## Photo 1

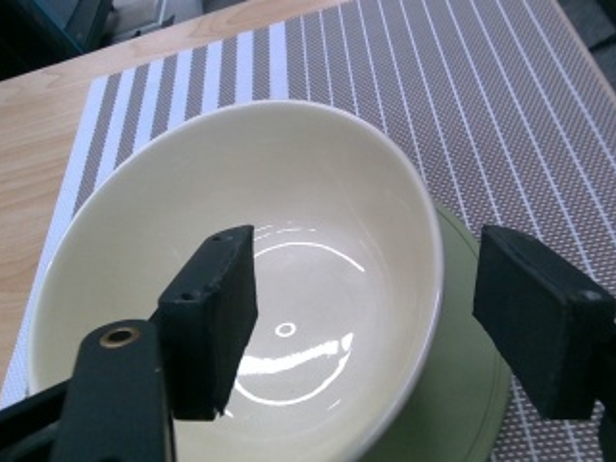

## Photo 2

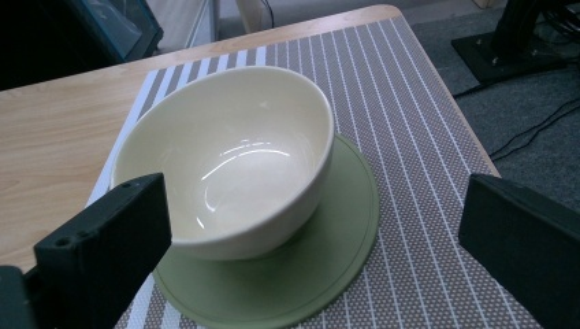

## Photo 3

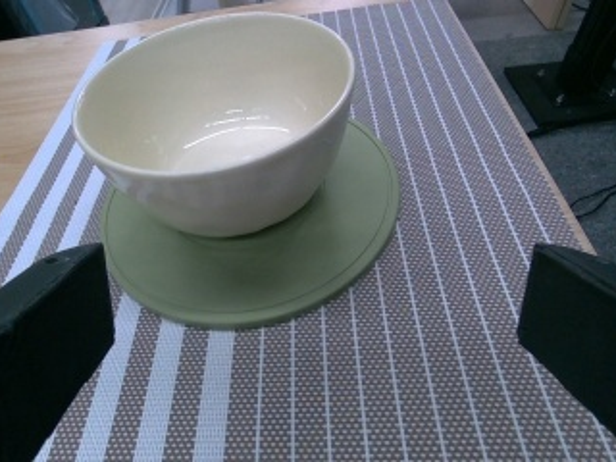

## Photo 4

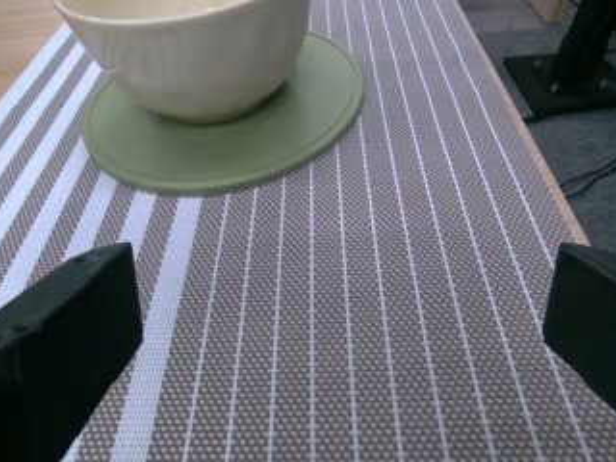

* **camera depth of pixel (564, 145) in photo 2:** 35.8 inches
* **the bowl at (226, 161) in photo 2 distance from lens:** 8.7 inches
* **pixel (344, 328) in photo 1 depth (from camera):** 6.4 inches
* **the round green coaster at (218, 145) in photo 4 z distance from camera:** 8.3 inches
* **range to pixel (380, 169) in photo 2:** 8.1 inches
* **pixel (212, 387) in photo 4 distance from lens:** 5.4 inches
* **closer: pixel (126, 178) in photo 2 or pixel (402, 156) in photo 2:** pixel (126, 178) in photo 2
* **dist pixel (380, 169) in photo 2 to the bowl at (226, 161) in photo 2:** 4.4 inches
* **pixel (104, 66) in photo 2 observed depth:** 52.7 inches
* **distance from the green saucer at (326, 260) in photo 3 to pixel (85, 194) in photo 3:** 6.0 inches
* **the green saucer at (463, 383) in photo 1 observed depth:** 5.6 inches
